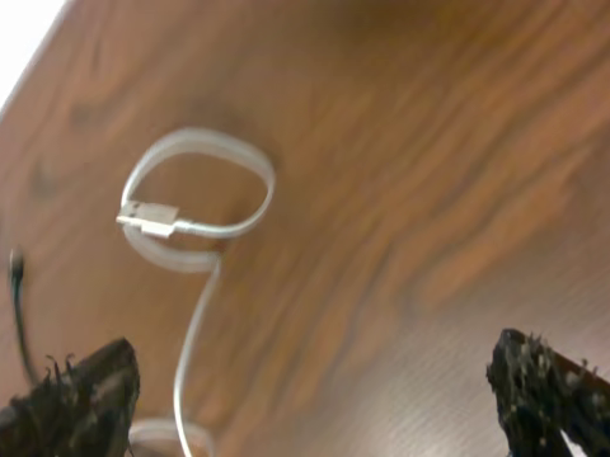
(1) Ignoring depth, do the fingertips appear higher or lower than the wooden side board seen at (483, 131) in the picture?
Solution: Lower
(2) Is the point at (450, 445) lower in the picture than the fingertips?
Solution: Yes
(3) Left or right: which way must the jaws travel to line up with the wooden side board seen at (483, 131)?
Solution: Right
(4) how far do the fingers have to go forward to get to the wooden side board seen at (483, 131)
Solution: 14.7 centimeters
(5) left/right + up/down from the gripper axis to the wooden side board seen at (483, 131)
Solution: Right by 9.4 centimeters, up by 2.7 centimeters
